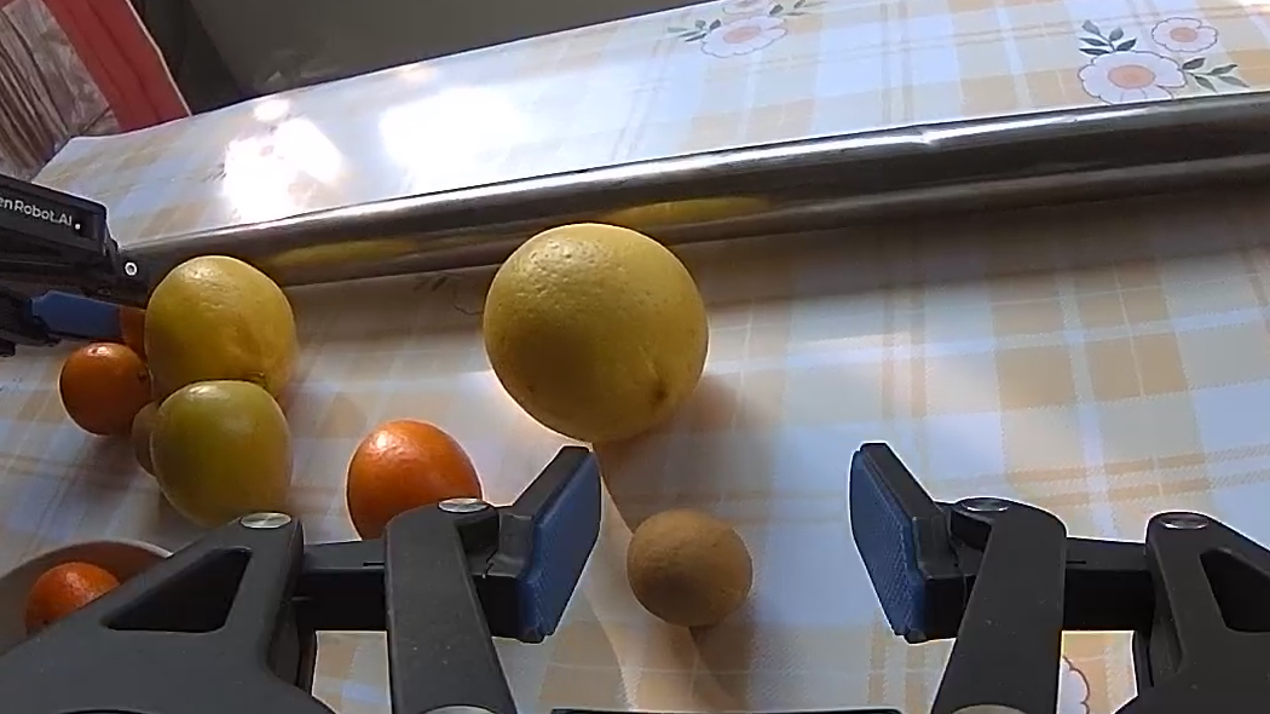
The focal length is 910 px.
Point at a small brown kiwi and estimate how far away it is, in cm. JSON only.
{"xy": [687, 563], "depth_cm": 18.3}
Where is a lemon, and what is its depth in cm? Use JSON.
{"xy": [219, 324], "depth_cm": 26.0}
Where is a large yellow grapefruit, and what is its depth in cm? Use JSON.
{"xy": [595, 329], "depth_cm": 21.1}
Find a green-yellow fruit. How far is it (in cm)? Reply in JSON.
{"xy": [219, 462], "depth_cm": 22.6}
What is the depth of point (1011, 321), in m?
0.24
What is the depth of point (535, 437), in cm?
25.0
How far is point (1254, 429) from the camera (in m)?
0.19
